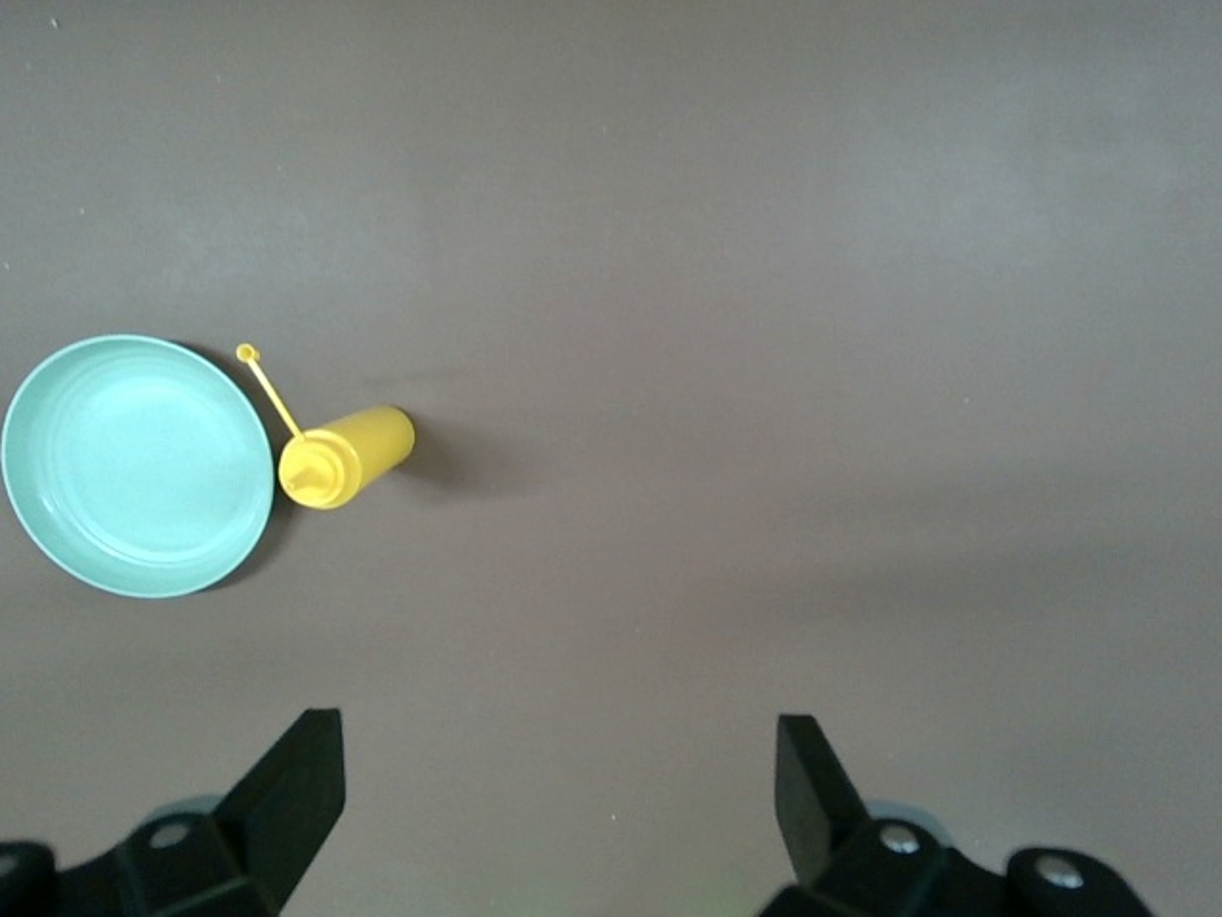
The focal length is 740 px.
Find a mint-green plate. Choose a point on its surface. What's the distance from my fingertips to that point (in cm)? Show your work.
Where the fingertips would meet: at (567, 730), depth ~ 16.4 cm
Mint-green plate: at (134, 449), depth ~ 56.2 cm
Ahead = object depth - fingertip depth = 56.2 - 16.4 = 39.8 cm
Right of the fingertips ~ -35.8 cm
Down from the fingertips ~ -6.9 cm
Straight-line distance = sqrt(ahead**2 + right**2 + down**2) = sqrt(39.8**2 + (-35.8)**2 + (-6.9)**2) = 54.0 cm
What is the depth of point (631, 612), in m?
0.597
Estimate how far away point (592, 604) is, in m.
0.595
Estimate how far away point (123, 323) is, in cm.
55.0
